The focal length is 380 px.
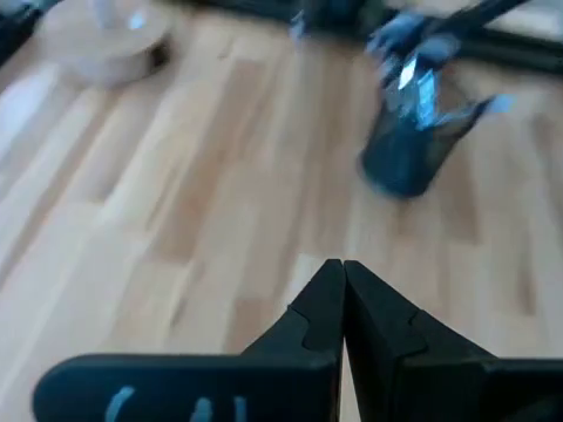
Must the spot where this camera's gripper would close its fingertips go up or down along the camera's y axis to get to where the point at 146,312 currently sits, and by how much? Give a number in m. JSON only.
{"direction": "down", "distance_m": 0.060}

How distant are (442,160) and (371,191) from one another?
76 millimetres

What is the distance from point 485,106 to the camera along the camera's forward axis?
297mm

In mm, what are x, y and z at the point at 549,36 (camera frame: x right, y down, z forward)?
(404, -263, 538)

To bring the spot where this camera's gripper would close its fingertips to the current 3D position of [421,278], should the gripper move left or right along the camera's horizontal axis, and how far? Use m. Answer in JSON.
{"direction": "right", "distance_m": 0.108}

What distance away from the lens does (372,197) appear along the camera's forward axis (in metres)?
0.381

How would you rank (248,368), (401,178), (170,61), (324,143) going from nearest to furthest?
(248,368) → (401,178) → (324,143) → (170,61)

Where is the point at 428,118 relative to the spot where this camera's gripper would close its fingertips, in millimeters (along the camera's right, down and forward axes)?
(107, -99, 209)

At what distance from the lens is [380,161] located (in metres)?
0.367

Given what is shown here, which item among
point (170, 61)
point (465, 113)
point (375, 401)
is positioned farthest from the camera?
point (170, 61)

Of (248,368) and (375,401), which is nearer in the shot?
(248,368)

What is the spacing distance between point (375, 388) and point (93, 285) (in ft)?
0.985

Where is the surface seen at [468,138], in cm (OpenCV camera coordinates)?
(22.3, -8.6, 43.5)

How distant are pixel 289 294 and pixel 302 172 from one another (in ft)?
0.434

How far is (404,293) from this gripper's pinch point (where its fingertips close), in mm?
241

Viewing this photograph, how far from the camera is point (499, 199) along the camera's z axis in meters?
0.389

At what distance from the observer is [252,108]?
0.441m

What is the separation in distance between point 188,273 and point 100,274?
0.230 feet

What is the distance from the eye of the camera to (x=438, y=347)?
0.058 metres

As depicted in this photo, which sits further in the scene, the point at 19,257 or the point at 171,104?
the point at 171,104

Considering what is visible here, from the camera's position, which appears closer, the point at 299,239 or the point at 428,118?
the point at 428,118

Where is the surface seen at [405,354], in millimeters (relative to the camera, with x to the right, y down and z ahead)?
(19, 23, 58)

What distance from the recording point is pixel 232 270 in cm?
33.1

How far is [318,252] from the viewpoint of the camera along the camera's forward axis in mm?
344

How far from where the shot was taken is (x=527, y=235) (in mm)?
366

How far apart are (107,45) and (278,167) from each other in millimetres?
236

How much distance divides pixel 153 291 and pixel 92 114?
22.0 cm
